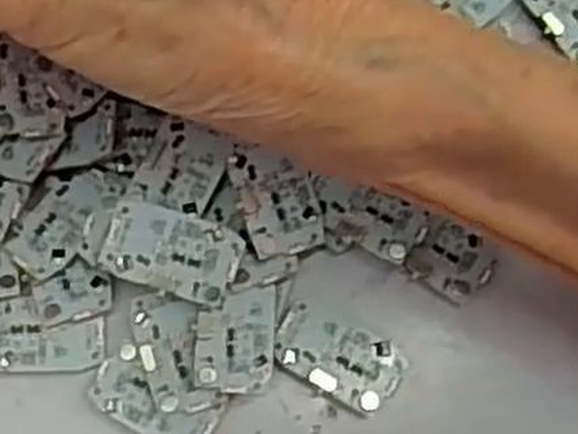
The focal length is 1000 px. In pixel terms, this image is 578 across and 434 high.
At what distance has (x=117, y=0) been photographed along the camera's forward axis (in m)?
0.16

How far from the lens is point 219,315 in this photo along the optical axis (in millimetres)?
227

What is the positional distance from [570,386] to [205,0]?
13.5cm

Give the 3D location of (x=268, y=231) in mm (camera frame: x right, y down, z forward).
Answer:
(-5, 3, 228)

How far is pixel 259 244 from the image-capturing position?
228mm

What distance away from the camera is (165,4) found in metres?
0.16

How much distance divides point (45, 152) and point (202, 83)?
68mm

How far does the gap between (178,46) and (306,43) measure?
0.02 m

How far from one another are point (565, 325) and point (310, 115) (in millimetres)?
101

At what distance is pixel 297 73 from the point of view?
169mm

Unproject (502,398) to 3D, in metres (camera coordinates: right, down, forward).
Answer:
(0.049, 0.042, 0.239)

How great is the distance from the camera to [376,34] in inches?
6.78

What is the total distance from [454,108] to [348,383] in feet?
0.27

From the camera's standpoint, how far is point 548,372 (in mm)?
241

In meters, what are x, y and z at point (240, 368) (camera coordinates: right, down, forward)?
(-0.011, 0.034, 0.224)

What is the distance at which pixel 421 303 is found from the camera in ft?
0.80

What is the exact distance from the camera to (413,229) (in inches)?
9.26
